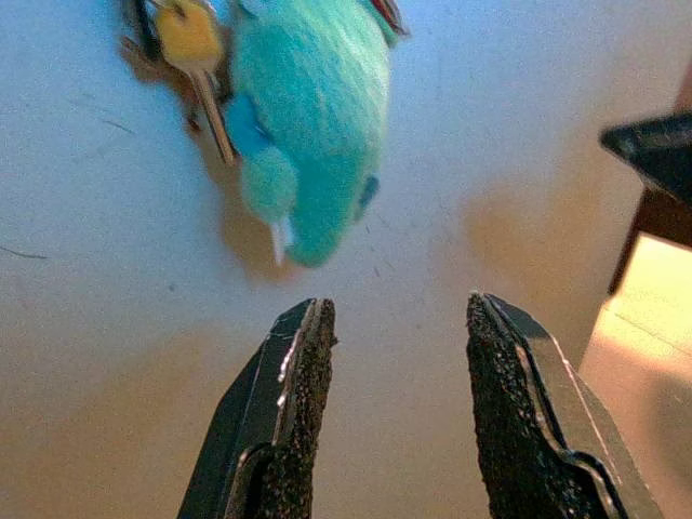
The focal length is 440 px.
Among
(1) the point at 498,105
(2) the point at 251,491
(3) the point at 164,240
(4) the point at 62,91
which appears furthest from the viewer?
(1) the point at 498,105

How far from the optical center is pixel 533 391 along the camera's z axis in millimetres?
74

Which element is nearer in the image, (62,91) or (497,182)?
(62,91)

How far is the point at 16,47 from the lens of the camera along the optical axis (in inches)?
4.81

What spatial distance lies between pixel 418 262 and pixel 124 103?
17.0 cm

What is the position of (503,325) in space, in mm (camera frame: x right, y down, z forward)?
(31, 14, 89)

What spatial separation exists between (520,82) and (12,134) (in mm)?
225

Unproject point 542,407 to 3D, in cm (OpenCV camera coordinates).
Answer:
(3.1, 2.4, 7.1)

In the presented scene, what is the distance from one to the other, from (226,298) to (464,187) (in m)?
0.143

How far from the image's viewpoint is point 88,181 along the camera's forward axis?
5.76 inches

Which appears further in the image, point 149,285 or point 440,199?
point 440,199

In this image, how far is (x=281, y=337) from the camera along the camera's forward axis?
86mm

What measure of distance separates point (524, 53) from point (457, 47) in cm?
4.7

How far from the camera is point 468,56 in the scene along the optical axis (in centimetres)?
20.9

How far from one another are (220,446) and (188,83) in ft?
0.397

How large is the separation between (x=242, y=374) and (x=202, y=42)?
0.336ft

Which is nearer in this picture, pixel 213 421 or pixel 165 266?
pixel 213 421

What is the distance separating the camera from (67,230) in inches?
5.91

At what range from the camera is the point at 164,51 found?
0.438 feet

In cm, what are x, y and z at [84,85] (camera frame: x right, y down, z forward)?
(-8.1, -5.3, 13.4)

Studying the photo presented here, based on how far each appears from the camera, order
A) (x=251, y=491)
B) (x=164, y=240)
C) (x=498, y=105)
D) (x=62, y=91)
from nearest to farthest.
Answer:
(x=251, y=491)
(x=62, y=91)
(x=164, y=240)
(x=498, y=105)

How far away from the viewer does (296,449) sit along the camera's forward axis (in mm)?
74

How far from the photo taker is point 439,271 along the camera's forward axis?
26.9cm
